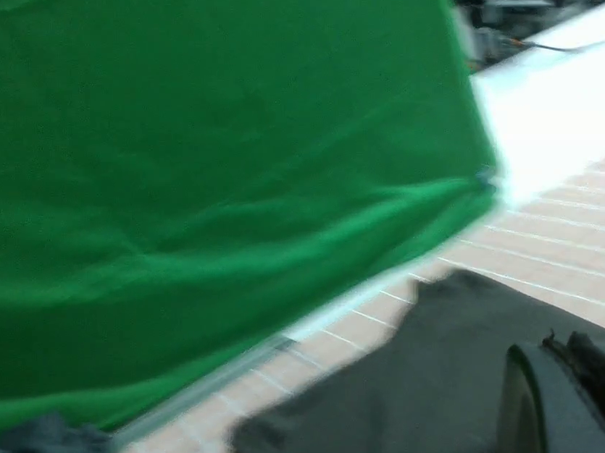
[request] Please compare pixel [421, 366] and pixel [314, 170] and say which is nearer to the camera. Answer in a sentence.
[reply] That would be pixel [421, 366].
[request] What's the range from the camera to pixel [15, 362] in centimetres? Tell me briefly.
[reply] Looks like 62.9 centimeters.
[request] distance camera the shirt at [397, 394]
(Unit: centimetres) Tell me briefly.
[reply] 56.2 centimeters from the camera.
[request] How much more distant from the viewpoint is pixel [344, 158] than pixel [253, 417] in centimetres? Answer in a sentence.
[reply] Pixel [344, 158] is farther by 17.8 centimeters.
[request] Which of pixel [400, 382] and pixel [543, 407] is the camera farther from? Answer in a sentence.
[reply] My answer is pixel [400, 382].
